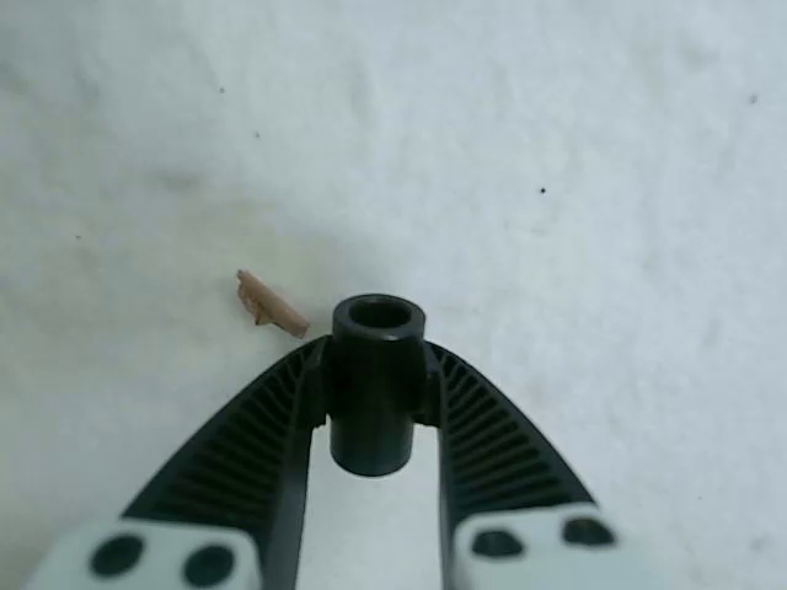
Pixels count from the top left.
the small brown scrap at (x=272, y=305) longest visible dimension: 0.021 m
